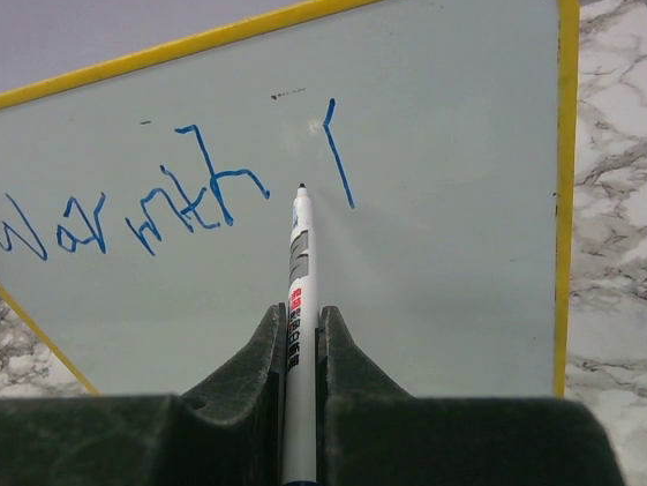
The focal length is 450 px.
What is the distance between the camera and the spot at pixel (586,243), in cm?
approx. 36.5 centimeters
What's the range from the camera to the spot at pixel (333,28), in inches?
approx. 6.1 inches
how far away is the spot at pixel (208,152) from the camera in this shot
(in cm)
approx. 19.6 centimeters
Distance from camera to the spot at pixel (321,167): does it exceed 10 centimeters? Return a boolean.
true
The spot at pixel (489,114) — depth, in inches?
approx. 6.2 inches
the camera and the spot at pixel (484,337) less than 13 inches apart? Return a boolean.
true
